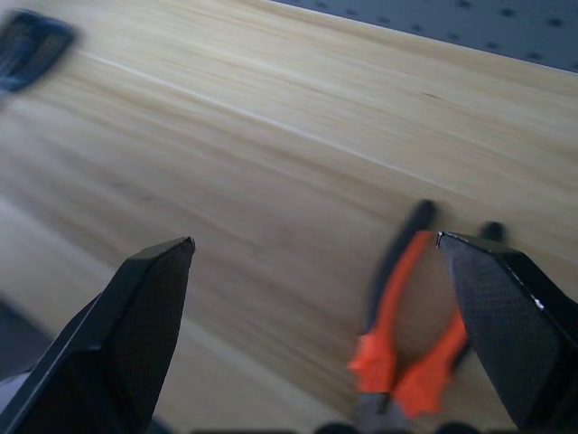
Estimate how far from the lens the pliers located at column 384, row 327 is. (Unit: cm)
18.3 centimeters
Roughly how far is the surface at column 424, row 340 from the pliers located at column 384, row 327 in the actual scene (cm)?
2.4 centimeters
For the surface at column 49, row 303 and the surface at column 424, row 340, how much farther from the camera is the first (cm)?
4.2 centimeters
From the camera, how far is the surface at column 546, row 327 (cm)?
6.3 centimeters
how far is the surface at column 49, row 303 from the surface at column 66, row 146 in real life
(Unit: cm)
11.8 centimeters
